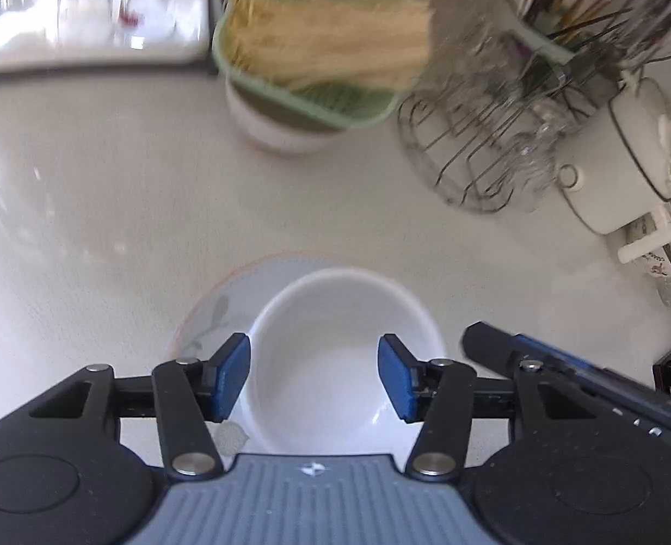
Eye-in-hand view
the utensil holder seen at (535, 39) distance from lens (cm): 40
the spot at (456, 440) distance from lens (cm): 7
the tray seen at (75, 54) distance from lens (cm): 26
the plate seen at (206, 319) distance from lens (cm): 23
